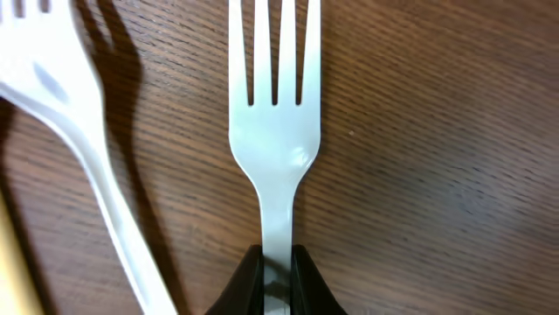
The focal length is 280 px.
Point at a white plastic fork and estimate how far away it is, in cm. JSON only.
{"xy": [274, 130], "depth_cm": 9.4}
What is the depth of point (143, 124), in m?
0.096
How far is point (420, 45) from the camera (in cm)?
9.5
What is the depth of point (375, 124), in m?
0.099
